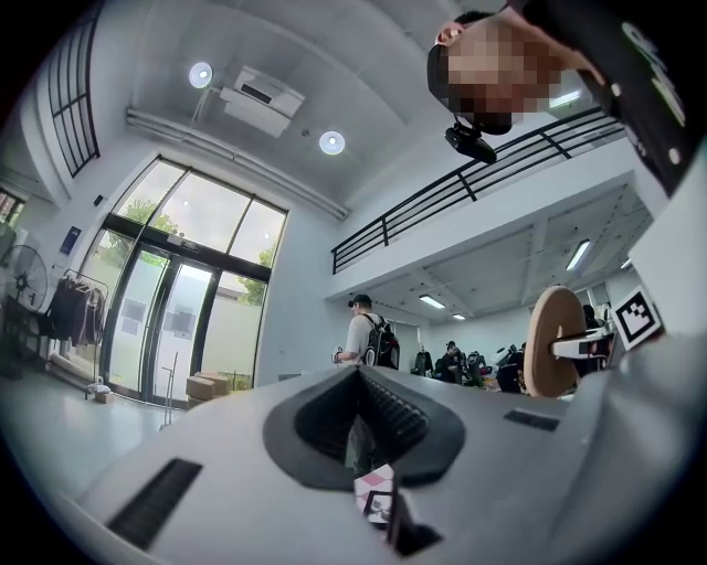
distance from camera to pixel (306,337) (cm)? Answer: The depth is 305.2 centimeters.
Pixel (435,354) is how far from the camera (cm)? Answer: Pixel (435,354) sits about 592.8 centimeters away.
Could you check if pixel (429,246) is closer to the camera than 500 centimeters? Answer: Yes
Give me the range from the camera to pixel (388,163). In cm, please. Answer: Estimated at 321.1 centimeters.
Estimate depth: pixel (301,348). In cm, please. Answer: I'd say 291.1 centimeters.
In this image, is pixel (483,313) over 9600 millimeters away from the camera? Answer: No
